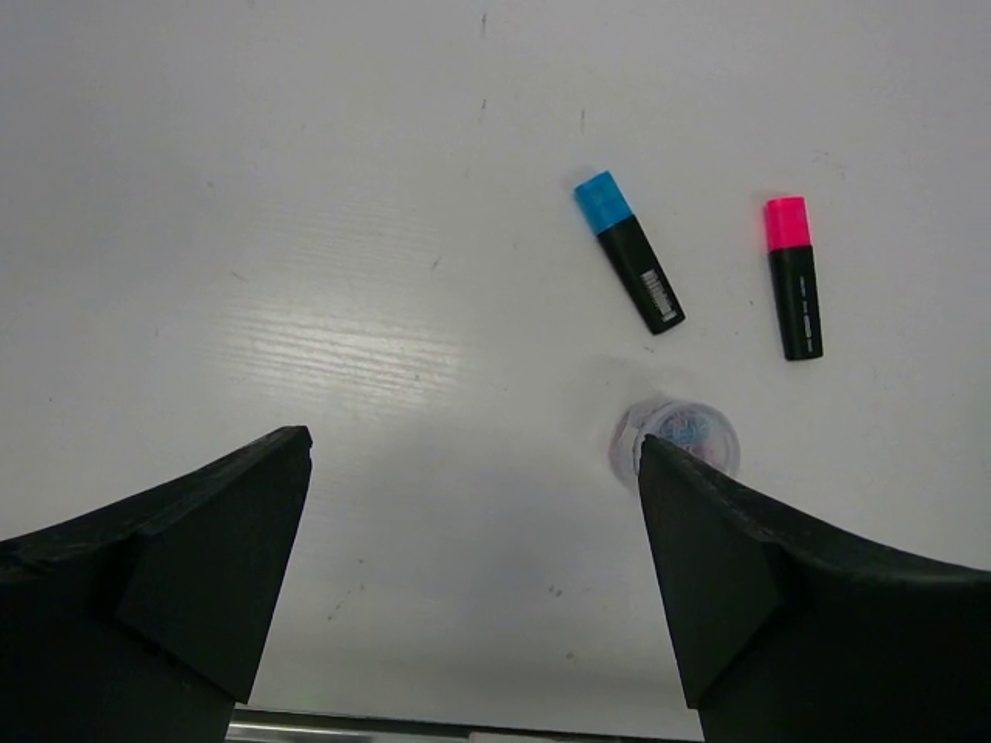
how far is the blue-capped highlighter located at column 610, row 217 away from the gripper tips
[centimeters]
Close to 26.2 cm.
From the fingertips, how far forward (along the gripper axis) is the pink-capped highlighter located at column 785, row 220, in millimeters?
Around 243 mm to go.
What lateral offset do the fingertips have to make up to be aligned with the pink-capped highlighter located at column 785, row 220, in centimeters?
From here, 19.0 cm to the right.
